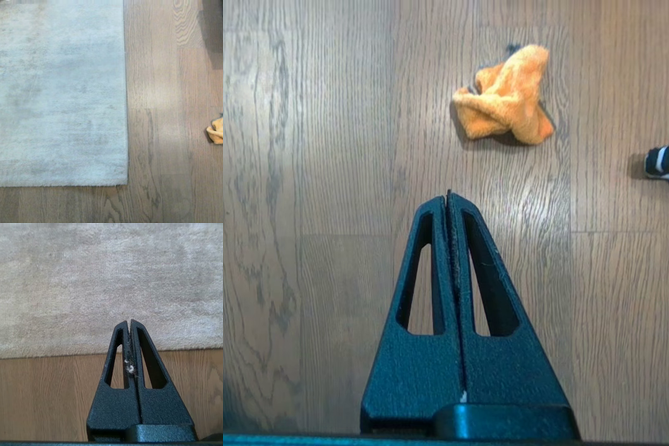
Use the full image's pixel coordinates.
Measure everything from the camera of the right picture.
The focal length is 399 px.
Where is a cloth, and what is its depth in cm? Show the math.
Pixel: (503, 96)
Endpoints: (452, 100), (540, 94)
Size in the image = √((540 - 452)² + (100 - 94)²) = 88 px
Real size ≈ 11.3 cm
Distance from the camera = focal length × real size / size in the image = 399 × 11.3 / 88 = 51.2 cm
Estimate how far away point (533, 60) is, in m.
0.517
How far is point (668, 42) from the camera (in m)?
0.564
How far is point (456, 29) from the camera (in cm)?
56.5
